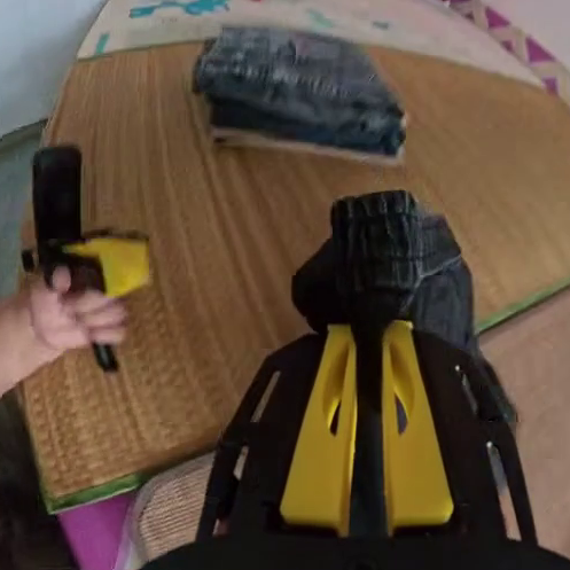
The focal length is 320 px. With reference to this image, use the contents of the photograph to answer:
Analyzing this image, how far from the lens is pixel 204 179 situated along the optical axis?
781 mm

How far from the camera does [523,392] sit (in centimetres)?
60.4

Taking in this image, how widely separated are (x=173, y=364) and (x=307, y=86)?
2.450ft

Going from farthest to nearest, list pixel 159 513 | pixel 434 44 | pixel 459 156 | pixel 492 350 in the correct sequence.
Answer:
1. pixel 434 44
2. pixel 459 156
3. pixel 492 350
4. pixel 159 513

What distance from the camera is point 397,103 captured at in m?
0.759

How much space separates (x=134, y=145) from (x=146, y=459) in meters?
0.759

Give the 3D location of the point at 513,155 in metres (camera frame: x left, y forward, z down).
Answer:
(-0.891, 1.052, -0.570)

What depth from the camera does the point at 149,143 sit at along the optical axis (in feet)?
2.719

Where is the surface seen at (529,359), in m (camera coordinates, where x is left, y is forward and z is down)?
(-0.615, 0.646, 0.182)

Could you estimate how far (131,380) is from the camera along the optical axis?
565 millimetres

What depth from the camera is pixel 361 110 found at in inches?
31.18

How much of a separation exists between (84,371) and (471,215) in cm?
104.3

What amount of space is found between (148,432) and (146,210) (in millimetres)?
472

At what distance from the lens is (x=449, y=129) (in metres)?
1.049

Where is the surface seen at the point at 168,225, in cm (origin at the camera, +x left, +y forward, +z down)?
(26.3, 71.3, -13.3)

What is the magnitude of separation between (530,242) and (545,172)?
0.523m

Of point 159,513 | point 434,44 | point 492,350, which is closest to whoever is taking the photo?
point 159,513

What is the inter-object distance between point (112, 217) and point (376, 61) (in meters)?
1.197

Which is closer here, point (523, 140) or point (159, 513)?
point (159, 513)

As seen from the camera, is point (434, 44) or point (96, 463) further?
point (434, 44)

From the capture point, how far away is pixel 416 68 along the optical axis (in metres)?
1.278

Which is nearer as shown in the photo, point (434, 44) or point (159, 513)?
point (159, 513)

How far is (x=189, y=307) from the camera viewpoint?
24.97 inches
